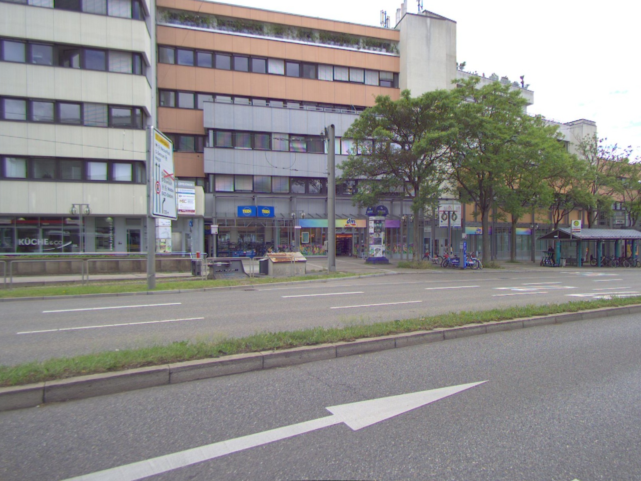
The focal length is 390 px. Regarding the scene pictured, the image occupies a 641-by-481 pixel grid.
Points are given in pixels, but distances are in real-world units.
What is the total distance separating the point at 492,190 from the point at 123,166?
27.8 meters

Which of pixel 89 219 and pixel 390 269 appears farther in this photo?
pixel 89 219

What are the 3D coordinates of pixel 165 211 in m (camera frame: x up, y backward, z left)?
(1.04, -14.81, 5.72)

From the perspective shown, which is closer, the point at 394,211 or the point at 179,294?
the point at 179,294

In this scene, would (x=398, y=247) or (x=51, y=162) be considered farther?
(x=398, y=247)

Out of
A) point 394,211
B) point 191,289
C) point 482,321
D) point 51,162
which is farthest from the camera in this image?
point 394,211

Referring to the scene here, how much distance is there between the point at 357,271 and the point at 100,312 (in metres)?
13.3

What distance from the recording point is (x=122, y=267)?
20.5 meters

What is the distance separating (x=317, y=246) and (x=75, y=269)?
21.2 metres

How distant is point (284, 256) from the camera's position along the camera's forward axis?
20.0 m

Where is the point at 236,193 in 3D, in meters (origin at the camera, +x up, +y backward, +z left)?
(3.76, -33.00, 6.95)

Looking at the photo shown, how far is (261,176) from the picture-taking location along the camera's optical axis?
1427 inches

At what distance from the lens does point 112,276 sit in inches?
706

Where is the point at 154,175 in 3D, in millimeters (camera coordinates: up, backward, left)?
(2206, -14185, 5864)

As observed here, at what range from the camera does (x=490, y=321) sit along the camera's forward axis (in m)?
6.68

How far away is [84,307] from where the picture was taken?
9964mm

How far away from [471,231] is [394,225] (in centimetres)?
986

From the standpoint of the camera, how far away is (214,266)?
1841 centimetres

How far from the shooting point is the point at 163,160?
14974mm

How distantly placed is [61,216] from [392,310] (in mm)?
30092

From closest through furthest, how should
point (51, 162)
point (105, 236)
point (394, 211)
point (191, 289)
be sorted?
point (191, 289)
point (51, 162)
point (105, 236)
point (394, 211)

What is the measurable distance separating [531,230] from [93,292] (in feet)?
130

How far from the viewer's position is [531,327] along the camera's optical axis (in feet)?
22.7
